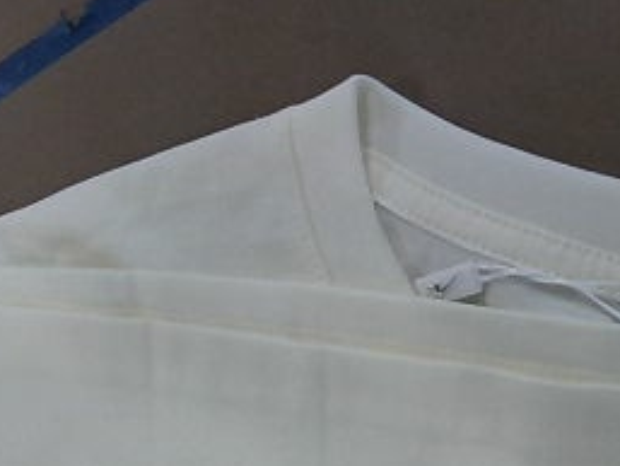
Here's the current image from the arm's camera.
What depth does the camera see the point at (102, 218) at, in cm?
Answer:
Maybe 31.5 cm.
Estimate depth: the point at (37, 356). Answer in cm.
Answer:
That's 32.7 cm.
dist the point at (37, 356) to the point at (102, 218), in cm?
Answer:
Roughly 4.5 cm in a straight line.
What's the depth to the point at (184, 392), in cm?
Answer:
Depth: 31.1 cm.
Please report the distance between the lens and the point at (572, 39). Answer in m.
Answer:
0.268 m or so.
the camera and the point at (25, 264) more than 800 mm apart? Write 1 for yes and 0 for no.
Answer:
0
